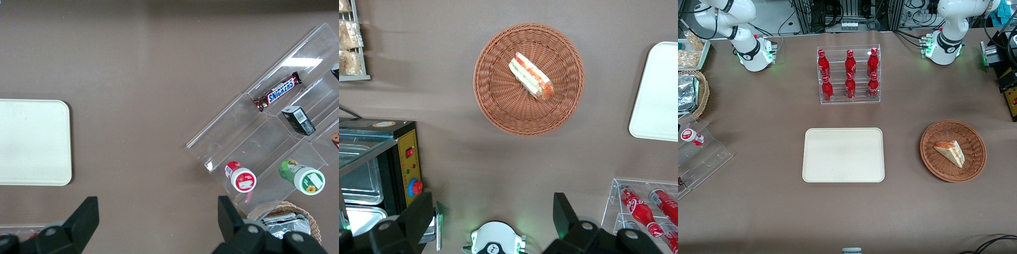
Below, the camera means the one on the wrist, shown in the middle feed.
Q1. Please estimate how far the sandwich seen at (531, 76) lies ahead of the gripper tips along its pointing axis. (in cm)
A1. Around 35 cm.

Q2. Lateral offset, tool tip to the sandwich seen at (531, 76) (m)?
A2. Right by 0.06 m.

